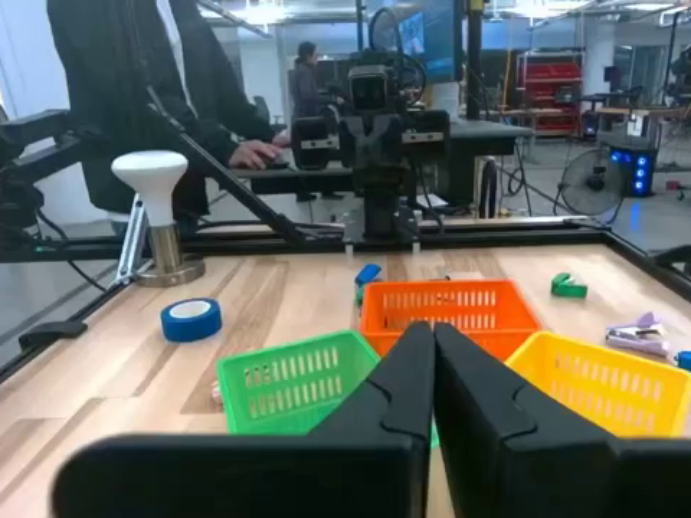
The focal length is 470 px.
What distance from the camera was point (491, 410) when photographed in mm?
63

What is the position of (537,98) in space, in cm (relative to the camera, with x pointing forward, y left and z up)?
(387.9, -165.4, 138.0)

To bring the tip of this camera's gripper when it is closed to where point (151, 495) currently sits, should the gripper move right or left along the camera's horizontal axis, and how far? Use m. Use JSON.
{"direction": "left", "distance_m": 0.036}

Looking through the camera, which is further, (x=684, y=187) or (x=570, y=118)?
(x=570, y=118)

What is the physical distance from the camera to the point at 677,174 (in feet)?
12.718

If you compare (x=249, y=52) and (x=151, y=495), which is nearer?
(x=151, y=495)

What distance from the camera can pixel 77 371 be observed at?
1.548ft

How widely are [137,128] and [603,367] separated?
0.758 meters

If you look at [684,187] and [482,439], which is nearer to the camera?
[482,439]

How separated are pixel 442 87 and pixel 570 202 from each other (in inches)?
102.28

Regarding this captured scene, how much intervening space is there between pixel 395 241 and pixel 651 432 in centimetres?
47.8

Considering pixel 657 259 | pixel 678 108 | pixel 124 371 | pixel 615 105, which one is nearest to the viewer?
pixel 124 371

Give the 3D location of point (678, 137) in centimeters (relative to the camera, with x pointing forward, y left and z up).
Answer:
(391.8, -299.2, 109.5)

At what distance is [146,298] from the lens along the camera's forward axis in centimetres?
63.2

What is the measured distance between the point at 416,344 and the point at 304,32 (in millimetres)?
4116

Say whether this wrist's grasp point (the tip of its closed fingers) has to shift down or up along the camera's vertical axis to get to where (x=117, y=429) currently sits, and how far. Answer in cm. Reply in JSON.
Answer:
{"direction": "down", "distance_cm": 11.5}

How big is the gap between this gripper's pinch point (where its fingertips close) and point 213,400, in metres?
0.345

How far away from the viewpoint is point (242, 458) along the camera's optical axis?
1.40 inches

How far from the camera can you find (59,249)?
2.606 ft

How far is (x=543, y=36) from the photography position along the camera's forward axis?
3772mm

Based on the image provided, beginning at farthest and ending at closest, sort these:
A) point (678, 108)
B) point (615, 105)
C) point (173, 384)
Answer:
1. point (615, 105)
2. point (678, 108)
3. point (173, 384)

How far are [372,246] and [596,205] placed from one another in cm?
309.3

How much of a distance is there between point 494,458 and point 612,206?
3756 mm

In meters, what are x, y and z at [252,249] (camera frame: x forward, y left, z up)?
(0.777, 0.148, 0.015)

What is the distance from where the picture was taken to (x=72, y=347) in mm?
521

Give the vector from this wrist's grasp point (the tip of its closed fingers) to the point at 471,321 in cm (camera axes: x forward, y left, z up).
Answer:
(37.5, -11.2, -4.7)

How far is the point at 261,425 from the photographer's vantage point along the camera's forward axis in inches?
14.59
